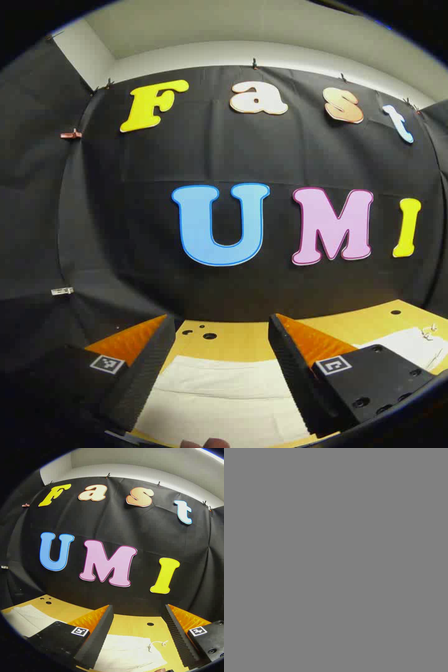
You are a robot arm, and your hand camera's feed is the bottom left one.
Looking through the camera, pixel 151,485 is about 0.710 meters away.
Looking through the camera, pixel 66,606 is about 0.726 meters away.
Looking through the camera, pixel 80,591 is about 0.741 meters away.
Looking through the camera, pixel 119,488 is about 0.697 meters away.
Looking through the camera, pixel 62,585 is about 0.748 meters away.
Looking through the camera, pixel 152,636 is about 0.445 meters away.
